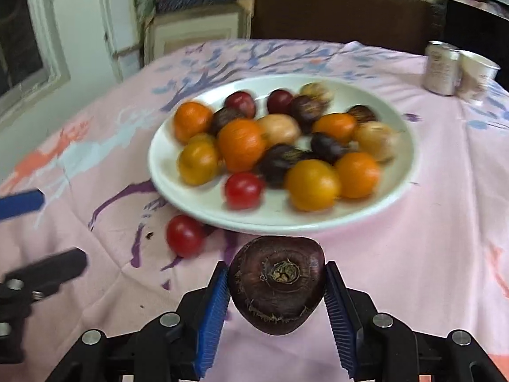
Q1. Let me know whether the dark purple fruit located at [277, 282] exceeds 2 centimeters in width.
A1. yes

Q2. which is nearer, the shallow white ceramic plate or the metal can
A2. the shallow white ceramic plate

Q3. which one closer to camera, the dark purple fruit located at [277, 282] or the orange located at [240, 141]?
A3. the dark purple fruit

